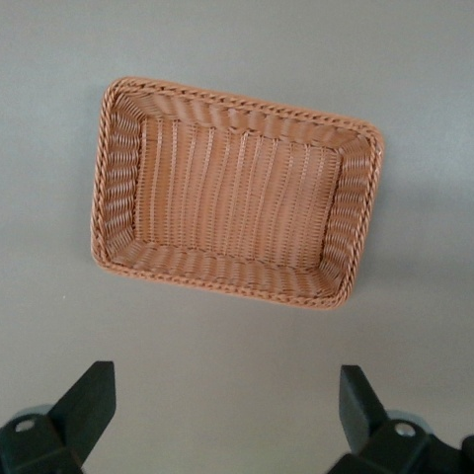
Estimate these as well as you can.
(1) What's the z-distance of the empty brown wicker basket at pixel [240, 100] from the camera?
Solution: roughly 454 millimetres
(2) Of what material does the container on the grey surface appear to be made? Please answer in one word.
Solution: Wicker
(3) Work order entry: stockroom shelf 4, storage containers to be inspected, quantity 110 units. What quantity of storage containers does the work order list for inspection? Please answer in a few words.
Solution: 110 units
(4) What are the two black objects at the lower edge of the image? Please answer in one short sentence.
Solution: They are the fingers of a gripper.
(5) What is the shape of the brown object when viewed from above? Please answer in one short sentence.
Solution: It is rectangular with rounded corners.
